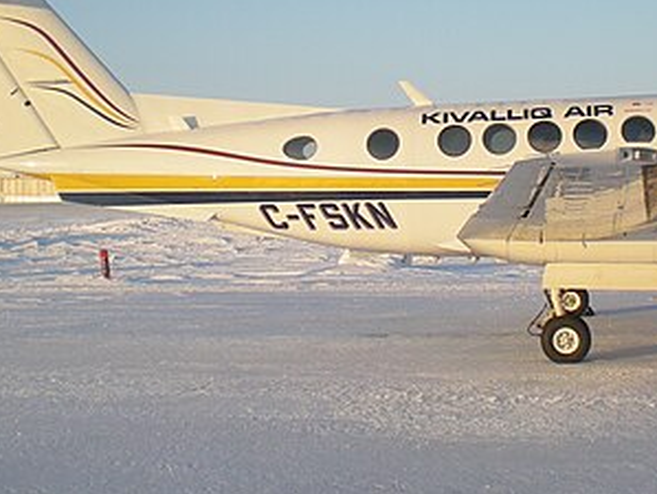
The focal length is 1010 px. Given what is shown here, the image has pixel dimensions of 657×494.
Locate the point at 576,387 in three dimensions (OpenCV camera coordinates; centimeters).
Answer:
(201, 113, 815)

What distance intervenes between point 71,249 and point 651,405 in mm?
20594

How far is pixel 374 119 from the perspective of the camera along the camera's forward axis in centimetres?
1157

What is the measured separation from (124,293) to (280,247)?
38.1 feet

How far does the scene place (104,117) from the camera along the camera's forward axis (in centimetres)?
1237

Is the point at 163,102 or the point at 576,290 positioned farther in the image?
the point at 163,102

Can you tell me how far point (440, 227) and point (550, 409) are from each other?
13.7 ft

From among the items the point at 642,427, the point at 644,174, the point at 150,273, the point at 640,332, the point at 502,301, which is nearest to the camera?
the point at 642,427

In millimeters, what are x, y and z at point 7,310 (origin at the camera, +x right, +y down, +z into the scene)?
(-4331, 845, 14128)

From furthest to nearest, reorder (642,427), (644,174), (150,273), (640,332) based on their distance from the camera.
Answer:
(150,273) → (640,332) → (644,174) → (642,427)

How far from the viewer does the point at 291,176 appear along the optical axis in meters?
11.6

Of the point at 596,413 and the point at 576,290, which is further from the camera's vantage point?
the point at 576,290

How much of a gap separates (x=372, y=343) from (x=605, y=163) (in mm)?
3327

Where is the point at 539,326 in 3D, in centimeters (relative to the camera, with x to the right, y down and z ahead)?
(238, 89, 1138)

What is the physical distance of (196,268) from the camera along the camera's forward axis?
69.3 feet

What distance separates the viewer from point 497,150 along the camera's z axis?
434 inches

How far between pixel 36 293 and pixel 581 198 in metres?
10.2

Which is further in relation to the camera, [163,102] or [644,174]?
[163,102]

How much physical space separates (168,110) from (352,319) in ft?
11.3

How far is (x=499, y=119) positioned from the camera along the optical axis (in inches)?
436

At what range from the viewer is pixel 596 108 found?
10.8 metres

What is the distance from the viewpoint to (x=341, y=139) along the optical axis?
37.9ft

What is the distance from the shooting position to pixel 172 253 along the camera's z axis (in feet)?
82.3
